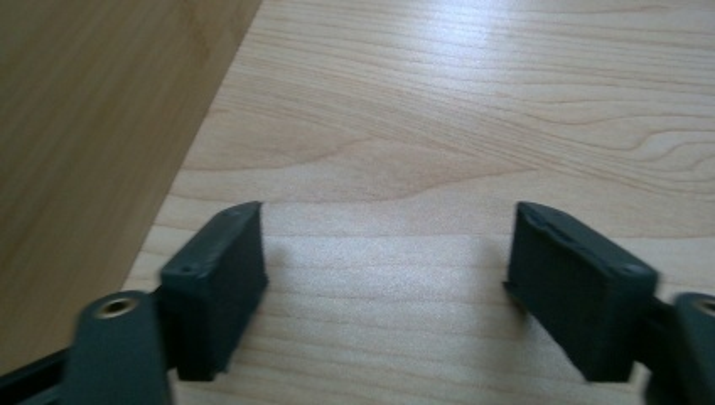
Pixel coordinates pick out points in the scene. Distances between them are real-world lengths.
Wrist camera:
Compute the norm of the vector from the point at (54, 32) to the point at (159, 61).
Looks like 32 mm.

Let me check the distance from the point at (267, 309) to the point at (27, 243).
The distance is about 55 mm.

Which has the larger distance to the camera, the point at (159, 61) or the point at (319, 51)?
The point at (319, 51) is farther.

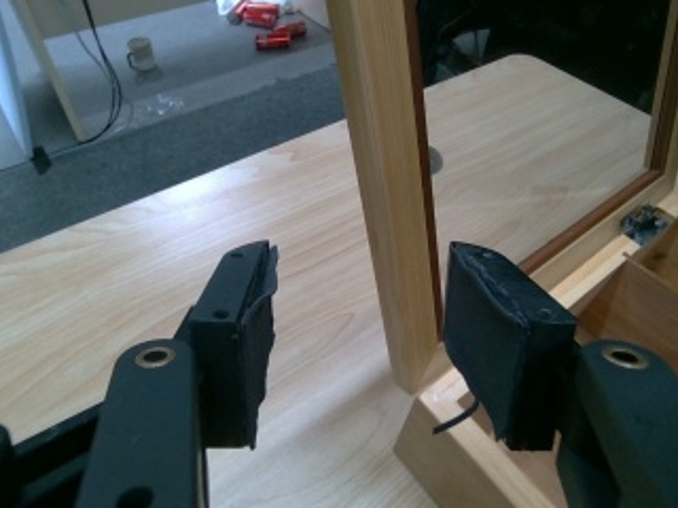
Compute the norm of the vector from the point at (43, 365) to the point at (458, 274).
Looks like 283 mm.

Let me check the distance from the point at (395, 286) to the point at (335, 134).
The distance is about 300 mm.

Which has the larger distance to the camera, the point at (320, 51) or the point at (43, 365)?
The point at (320, 51) is farther.

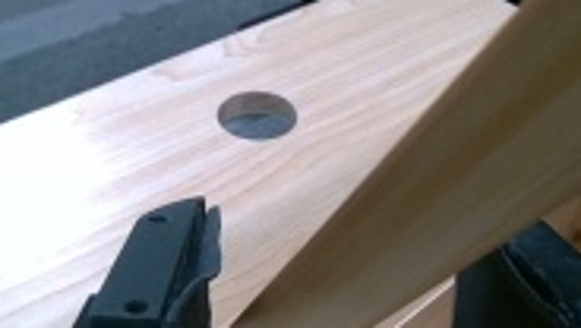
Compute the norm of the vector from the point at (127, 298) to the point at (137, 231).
Looks like 17 mm.

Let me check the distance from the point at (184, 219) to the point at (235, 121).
The distance is about 339 mm.

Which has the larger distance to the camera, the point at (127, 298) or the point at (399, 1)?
The point at (399, 1) is farther.

